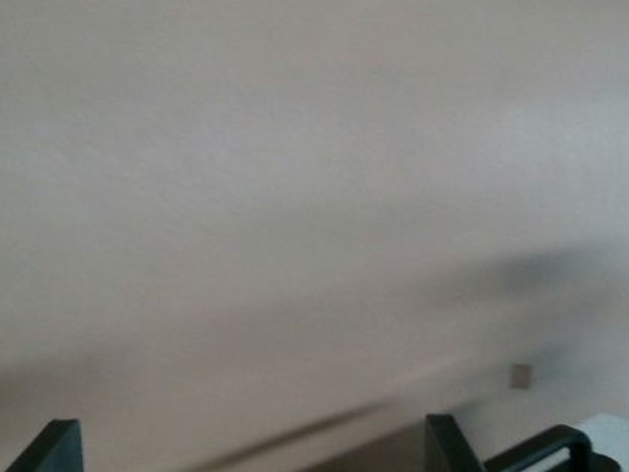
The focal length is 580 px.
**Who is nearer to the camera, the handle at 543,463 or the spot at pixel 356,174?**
the handle at 543,463

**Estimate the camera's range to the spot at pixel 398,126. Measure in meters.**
approximately 0.461 meters

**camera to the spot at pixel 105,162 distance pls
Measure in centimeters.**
approximately 33.5 centimeters

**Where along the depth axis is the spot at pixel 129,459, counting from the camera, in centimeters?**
approximately 35.6 centimeters

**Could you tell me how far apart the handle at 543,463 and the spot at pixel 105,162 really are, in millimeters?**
approximately 321 millimeters

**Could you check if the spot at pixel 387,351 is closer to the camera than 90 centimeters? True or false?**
true

